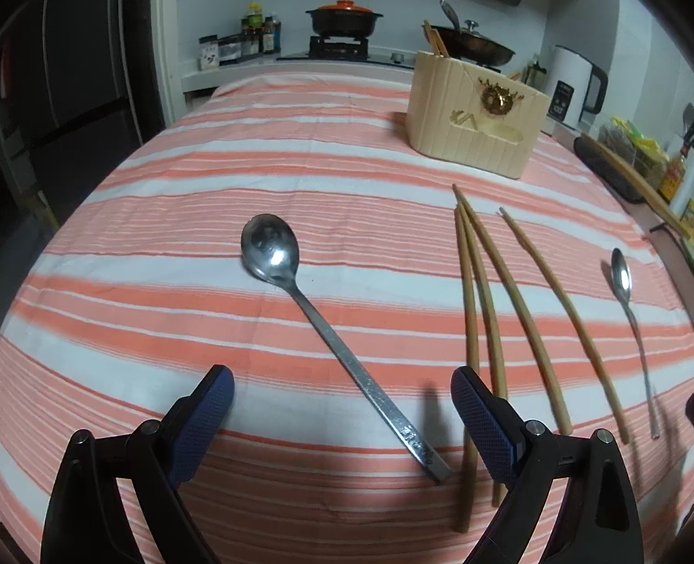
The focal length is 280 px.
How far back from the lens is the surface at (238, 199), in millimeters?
approximately 215 mm
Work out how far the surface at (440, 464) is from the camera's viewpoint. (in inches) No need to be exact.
approximately 4 in
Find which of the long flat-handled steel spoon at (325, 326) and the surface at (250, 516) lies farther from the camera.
the long flat-handled steel spoon at (325, 326)
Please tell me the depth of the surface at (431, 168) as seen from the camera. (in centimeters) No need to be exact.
approximately 28 cm
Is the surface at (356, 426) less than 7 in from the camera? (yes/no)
yes
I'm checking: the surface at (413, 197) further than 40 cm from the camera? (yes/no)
no
